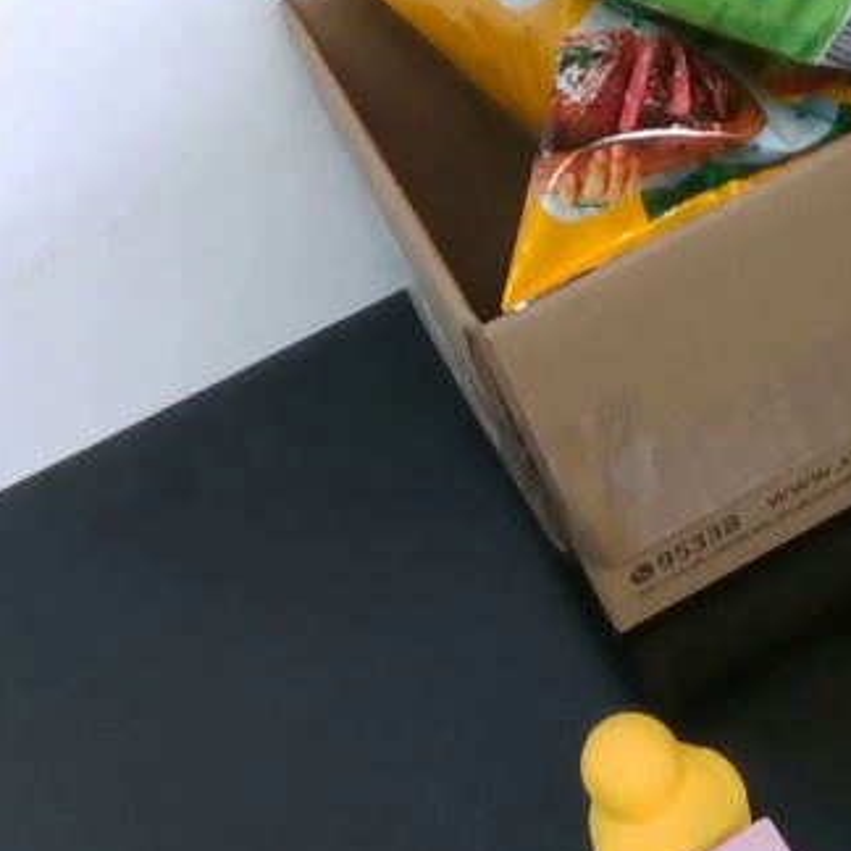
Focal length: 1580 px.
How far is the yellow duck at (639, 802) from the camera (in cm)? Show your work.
Real size ≈ 4.0 cm
Edge pixels: (594, 842), (702, 750)
Apparent size = √((702 − 594)² + (842 − 750)²) = 142 px
Depth = focal length × real size / apparent size = 1580 × 4.0 / 142 = 44.5 cm
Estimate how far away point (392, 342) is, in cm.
65.5
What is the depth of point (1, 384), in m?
0.622
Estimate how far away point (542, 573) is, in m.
0.548
